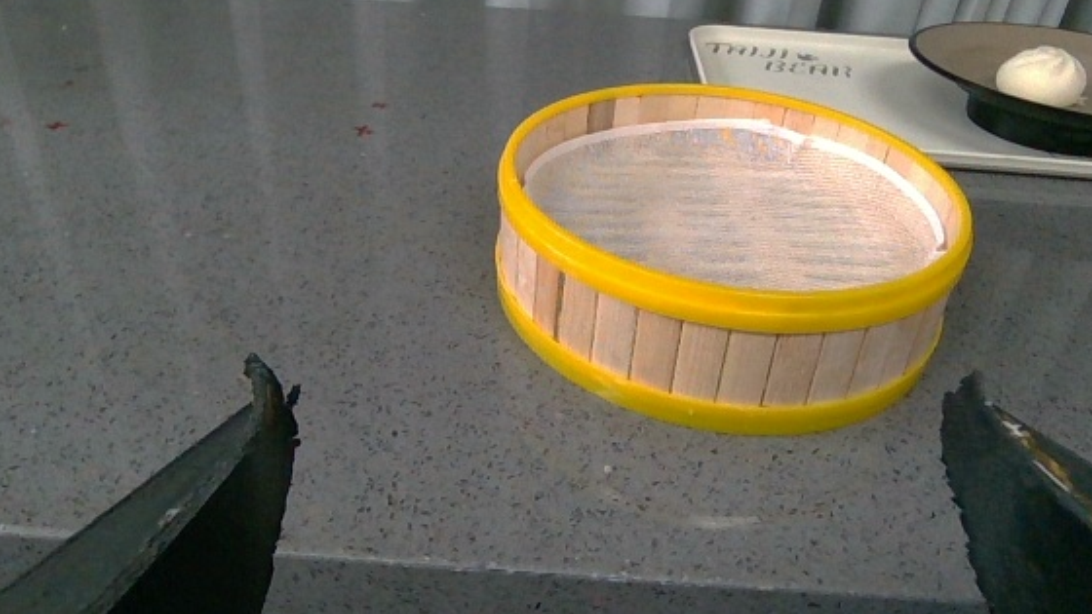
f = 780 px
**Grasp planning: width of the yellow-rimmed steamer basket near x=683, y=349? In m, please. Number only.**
0.189

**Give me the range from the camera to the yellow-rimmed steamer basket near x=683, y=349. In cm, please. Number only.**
30.2

